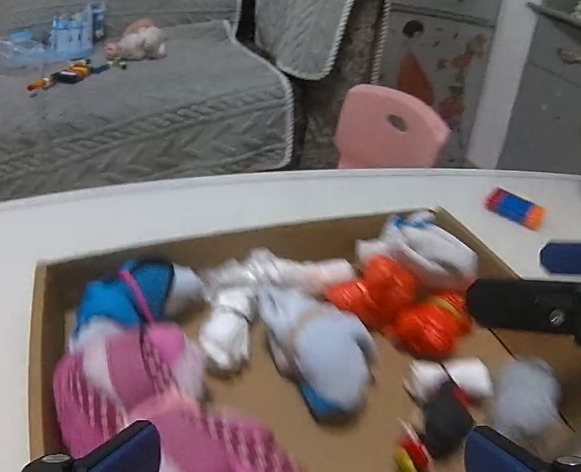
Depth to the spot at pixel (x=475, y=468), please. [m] 0.117 m
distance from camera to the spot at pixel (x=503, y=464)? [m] 0.103 m
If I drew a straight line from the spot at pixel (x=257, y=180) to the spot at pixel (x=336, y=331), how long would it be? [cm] 29.1 cm
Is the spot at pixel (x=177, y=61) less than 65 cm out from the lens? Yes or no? no
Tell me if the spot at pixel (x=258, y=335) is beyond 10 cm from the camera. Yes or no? yes
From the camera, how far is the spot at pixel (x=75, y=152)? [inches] 40.4 in
